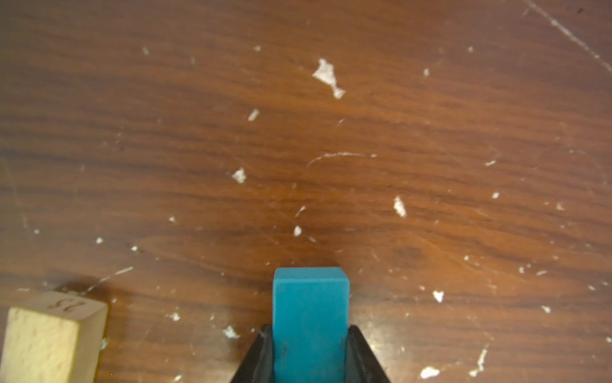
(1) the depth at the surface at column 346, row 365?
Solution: 8.1 cm
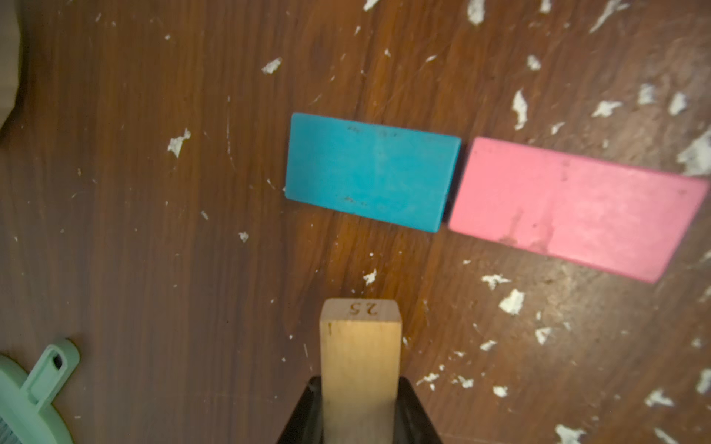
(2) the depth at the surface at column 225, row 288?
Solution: 13.1 cm
